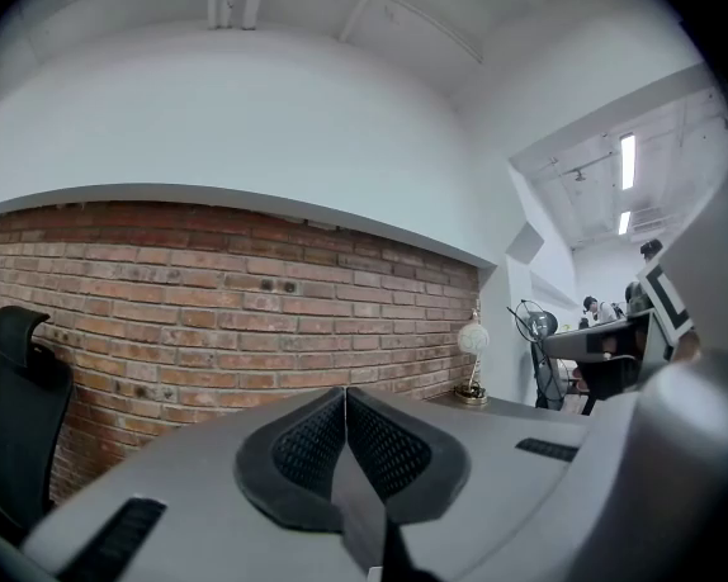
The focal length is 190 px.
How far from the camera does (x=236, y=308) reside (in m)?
0.48

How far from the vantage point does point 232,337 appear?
466 mm

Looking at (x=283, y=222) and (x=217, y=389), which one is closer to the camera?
(x=217, y=389)

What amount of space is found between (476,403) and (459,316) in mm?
434

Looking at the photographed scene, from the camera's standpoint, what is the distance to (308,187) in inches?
19.58

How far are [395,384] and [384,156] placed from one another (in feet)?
2.94

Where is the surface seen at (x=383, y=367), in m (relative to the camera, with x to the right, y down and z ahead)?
(0.077, 0.286, 0.694)

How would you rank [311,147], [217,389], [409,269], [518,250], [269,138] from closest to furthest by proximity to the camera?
[217,389] < [269,138] < [311,147] < [409,269] < [518,250]

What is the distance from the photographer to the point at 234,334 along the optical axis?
469 millimetres

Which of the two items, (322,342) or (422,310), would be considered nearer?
(322,342)

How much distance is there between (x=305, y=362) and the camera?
1.830 feet

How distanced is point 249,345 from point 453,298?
0.92 meters

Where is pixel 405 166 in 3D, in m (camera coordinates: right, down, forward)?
(0.177, -0.513, 0.715)

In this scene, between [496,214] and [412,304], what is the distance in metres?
0.79

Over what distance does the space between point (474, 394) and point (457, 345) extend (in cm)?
26.2

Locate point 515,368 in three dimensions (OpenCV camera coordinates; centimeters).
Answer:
(83.6, 41.2, 87.2)

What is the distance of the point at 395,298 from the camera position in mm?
762

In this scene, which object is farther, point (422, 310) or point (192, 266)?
point (422, 310)

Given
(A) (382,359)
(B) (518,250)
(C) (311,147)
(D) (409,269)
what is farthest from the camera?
(B) (518,250)

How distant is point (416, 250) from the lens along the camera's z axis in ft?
2.82

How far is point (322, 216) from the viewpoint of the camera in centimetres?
56.3

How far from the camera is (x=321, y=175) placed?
1.712 ft

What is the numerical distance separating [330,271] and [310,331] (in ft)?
0.69
